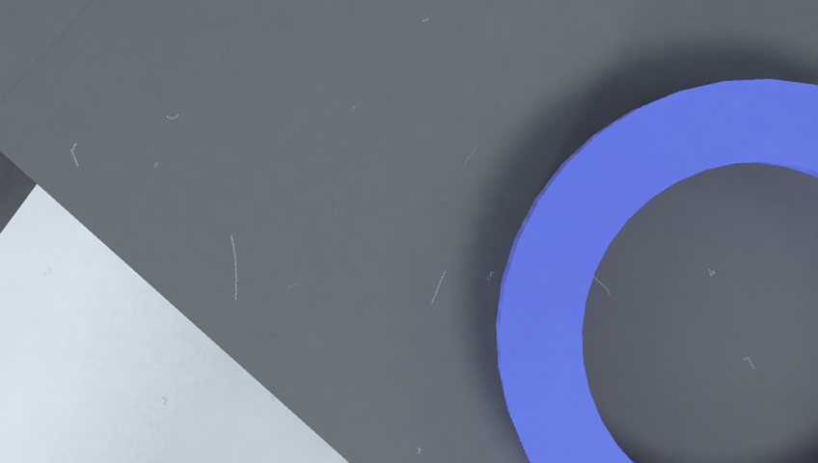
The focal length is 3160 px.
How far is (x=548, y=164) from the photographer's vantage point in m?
0.700

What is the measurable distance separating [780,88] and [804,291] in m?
0.051

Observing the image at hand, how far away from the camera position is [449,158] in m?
0.700

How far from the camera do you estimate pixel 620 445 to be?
0.701 meters

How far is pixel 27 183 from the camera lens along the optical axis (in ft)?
3.132

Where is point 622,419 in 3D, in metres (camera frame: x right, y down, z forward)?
(0.047, 0.042, 0.701)

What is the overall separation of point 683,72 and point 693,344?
6.0 cm

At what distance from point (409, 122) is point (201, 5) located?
0.053 m

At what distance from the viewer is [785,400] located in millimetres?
701

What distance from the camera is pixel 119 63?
0.700 metres

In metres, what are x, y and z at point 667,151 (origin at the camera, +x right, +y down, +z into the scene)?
(0.055, -0.017, 0.676)

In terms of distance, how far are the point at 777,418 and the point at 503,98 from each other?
3.68 inches

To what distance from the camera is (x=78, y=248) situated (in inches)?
38.71

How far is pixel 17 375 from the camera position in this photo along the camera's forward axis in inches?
38.73

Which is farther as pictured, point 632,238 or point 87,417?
point 87,417

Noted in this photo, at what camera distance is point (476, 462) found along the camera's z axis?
0.701 metres

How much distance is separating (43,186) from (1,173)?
179 mm

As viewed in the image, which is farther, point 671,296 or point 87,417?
point 87,417

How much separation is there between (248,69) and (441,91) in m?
0.043

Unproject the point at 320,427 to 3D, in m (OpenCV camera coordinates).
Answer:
(-0.020, 0.044, 0.701)

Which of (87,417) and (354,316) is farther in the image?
(87,417)
